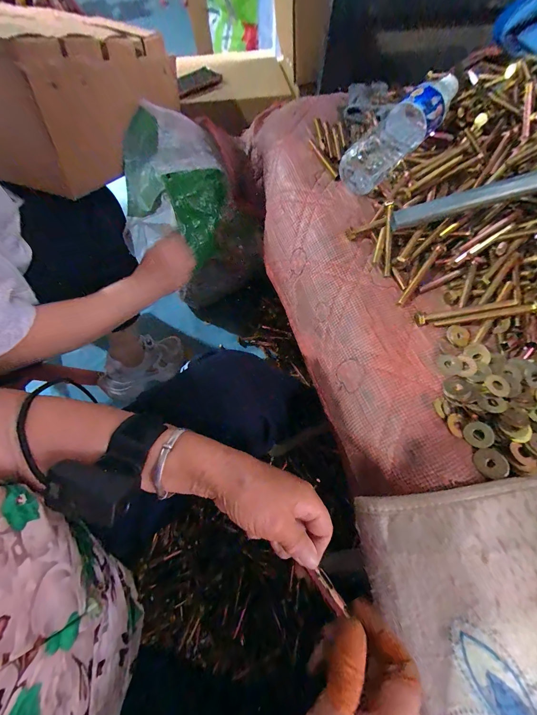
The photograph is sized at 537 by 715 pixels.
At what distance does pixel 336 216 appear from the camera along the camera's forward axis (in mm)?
395

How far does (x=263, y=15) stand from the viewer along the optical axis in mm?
1060

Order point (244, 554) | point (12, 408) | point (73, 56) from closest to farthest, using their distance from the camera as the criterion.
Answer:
point (12, 408) < point (73, 56) < point (244, 554)

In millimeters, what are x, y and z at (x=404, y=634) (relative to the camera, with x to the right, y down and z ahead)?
(114, 232, 234)

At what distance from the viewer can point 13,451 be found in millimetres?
235

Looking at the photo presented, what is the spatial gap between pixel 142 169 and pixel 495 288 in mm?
630

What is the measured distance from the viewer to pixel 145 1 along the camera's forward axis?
1.718 m

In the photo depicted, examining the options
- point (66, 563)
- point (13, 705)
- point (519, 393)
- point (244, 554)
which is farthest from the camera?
point (244, 554)

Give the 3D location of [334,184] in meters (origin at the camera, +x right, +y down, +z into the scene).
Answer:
(0.101, -0.263, 0.424)

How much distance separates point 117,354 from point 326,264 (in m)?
0.516

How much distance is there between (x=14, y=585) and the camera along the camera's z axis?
0.605 feet

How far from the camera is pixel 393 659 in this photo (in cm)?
19.4

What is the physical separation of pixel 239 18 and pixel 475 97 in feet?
4.635

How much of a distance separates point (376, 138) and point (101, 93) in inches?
19.87

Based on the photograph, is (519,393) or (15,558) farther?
(519,393)

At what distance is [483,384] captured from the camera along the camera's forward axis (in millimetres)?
296

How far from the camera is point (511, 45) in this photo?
1.452ft

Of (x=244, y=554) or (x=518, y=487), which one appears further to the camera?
(x=244, y=554)

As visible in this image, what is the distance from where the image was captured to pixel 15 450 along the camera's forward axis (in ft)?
0.777

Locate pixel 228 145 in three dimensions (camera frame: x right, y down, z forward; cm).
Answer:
(-8.6, -46.0, 60.5)

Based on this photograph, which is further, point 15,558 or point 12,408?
point 12,408

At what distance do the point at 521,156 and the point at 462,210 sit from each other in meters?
0.137

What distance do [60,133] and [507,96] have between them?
810mm
